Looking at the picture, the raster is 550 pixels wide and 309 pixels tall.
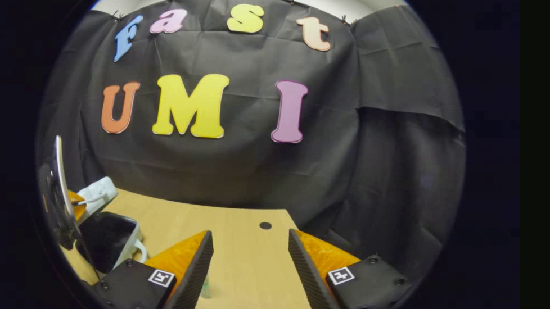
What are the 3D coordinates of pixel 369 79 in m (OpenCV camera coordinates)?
(0.591, -0.503, 0.863)

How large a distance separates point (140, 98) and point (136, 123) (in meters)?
0.141

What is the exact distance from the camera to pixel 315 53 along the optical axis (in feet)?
2.563

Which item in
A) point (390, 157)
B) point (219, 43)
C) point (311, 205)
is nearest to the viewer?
point (219, 43)

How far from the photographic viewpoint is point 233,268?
0.426m

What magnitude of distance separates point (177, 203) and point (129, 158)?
37.3 cm

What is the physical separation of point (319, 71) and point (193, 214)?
3.247 ft

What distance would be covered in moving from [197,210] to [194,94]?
0.595 m

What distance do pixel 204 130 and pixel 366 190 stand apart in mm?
928

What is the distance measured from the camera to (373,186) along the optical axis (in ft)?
2.871

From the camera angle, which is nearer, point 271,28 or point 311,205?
point 271,28

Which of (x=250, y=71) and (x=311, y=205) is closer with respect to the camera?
(x=250, y=71)

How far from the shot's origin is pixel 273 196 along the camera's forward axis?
87.0cm

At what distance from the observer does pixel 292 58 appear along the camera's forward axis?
2.479 feet

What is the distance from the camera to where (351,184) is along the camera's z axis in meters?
1.002

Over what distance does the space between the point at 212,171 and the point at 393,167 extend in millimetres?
921

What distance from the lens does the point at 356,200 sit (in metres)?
0.958

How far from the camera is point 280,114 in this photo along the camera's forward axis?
77.9 centimetres

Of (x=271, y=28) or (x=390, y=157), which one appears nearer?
(x=271, y=28)

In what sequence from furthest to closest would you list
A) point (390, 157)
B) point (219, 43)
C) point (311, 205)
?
point (311, 205), point (390, 157), point (219, 43)

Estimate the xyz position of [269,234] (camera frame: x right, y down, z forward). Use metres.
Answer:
(-0.014, 0.369, 0.650)

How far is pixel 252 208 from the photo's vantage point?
0.861m

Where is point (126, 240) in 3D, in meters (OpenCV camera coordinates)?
(-0.476, 0.332, 0.358)
